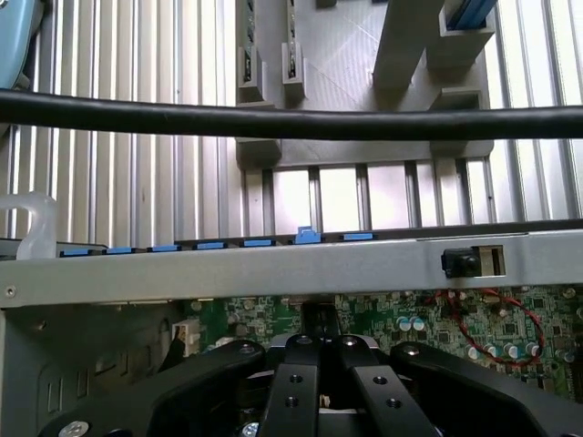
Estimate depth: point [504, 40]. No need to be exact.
By my estimate, point [504, 40] is 298 mm from the camera.
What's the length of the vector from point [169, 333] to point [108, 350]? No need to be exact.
The distance from point [169, 333] to point [108, 350] is 77 mm.
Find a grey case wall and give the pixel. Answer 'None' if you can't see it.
[274, 268]
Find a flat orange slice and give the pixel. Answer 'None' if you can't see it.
None
